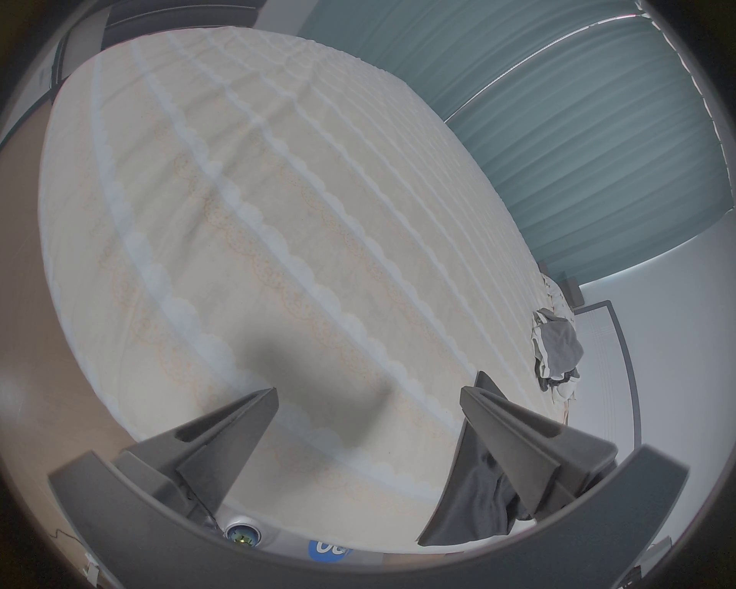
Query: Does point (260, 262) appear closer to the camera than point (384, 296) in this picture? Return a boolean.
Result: true
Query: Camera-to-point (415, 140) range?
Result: 385 mm
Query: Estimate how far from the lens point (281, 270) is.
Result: 129 mm
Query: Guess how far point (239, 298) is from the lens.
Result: 108 mm
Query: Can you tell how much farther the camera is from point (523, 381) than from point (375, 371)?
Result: 199 mm
